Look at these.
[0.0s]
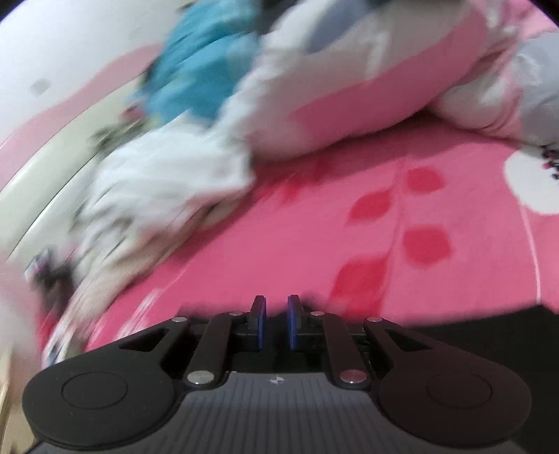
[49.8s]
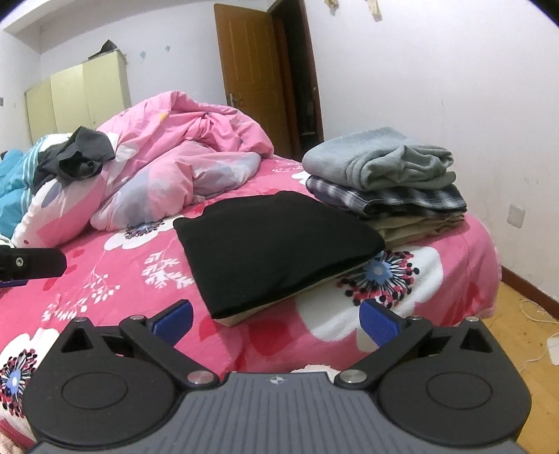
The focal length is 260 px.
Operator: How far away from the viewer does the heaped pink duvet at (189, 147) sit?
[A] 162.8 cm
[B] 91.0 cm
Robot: [B]
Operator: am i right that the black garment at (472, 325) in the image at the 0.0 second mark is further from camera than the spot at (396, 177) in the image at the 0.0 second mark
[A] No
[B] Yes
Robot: [A]
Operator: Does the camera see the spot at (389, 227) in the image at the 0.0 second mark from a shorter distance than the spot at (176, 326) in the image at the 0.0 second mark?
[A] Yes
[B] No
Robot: [B]
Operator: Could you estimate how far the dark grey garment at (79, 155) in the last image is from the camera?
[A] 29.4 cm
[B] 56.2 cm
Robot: [B]
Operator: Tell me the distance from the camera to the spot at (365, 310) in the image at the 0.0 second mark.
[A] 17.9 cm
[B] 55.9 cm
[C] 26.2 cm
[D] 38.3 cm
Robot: [A]
